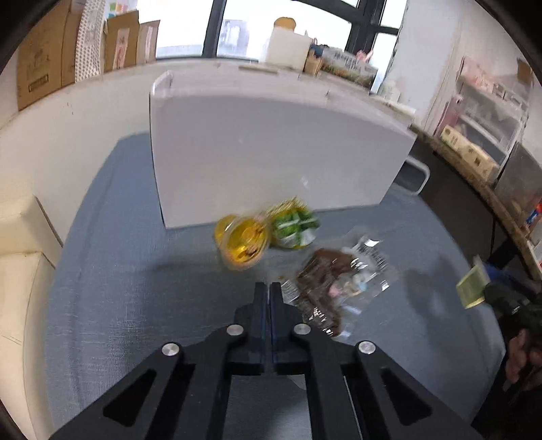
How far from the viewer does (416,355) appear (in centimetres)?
13.0

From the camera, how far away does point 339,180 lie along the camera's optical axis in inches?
8.03

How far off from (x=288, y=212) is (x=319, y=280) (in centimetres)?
5.9

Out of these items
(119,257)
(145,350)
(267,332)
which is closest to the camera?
(267,332)

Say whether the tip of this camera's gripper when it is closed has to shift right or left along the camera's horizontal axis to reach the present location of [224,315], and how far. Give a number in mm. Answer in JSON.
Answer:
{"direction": "left", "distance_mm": 29}

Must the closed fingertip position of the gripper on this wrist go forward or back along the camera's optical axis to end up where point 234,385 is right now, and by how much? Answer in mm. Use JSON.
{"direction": "back", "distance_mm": 27}

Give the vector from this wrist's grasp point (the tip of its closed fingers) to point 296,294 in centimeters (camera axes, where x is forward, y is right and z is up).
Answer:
(1.8, 2.2, -1.0)

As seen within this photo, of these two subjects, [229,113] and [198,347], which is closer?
[198,347]

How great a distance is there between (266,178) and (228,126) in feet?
0.192

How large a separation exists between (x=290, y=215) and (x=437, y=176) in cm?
109.3

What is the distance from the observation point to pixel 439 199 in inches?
35.25

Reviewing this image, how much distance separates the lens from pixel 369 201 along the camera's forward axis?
10.24 inches

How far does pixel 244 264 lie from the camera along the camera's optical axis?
159 mm

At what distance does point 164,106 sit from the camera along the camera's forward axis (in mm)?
98

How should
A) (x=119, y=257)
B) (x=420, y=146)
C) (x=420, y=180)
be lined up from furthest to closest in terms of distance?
(x=420, y=146), (x=420, y=180), (x=119, y=257)

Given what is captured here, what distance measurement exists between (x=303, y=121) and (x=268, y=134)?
2.9 centimetres

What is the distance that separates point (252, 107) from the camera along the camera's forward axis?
11.9 centimetres

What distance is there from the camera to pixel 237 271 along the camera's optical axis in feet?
0.529

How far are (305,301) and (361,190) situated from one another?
6.38 inches

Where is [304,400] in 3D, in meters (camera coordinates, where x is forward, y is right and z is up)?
(0.103, 0.024, -0.108)

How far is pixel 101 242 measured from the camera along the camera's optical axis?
0.147m

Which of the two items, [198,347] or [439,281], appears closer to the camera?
[198,347]

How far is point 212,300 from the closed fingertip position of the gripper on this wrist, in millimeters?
43

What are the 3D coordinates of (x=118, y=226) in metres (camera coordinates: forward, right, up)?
(0.164, -0.143, 0.007)

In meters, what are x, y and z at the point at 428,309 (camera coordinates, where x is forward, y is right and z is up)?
(0.167, 0.176, -0.082)

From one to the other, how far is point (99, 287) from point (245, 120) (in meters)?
0.168

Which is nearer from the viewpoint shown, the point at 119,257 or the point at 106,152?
the point at 119,257
